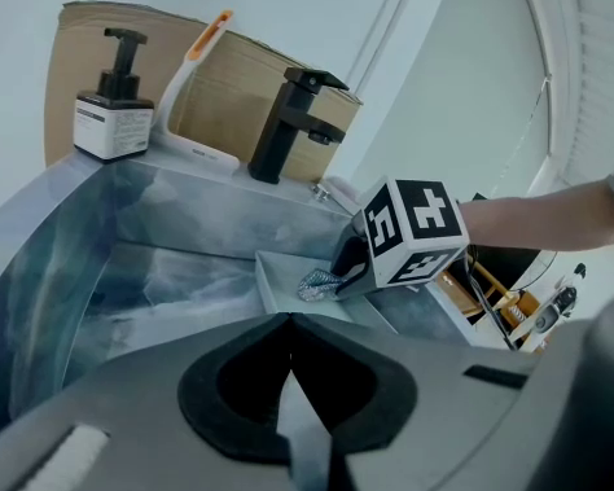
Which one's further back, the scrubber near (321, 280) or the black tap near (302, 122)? The scrubber.
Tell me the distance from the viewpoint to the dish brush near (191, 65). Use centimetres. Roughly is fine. Around 17 centimetres.
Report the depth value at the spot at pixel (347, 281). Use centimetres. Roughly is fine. Around 27 centimetres.
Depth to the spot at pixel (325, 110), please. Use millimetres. Around 328 millimetres.
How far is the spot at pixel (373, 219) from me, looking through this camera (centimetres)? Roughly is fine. Around 18 centimetres.
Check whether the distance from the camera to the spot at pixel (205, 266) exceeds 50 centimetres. No.
